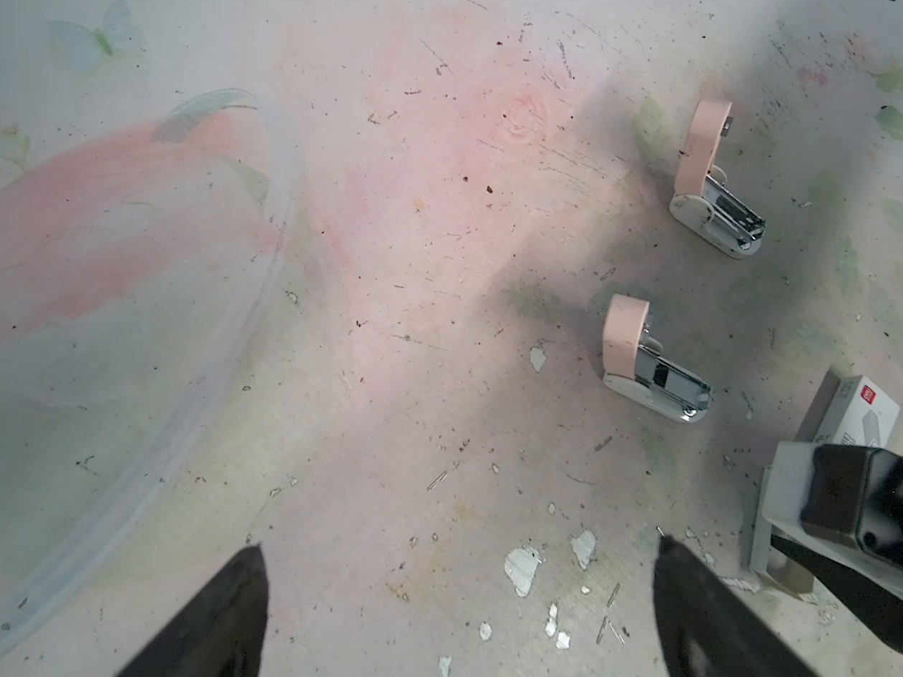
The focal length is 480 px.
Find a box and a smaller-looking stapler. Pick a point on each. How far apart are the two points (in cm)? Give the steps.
Box: at (864, 413), depth ≈ 29.1 cm
Smaller-looking stapler: at (716, 216), depth ≈ 30.1 cm
Offset in the image plane ≈ 14.0 cm
Depth offset = 30.1 - 29.1 = 1.0 cm
Distance = √(offset in the image plane² + depth offset²) = √(14.0² + 1.0²) = 14.0 cm
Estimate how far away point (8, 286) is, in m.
0.225
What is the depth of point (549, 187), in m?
0.299
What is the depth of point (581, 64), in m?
0.326
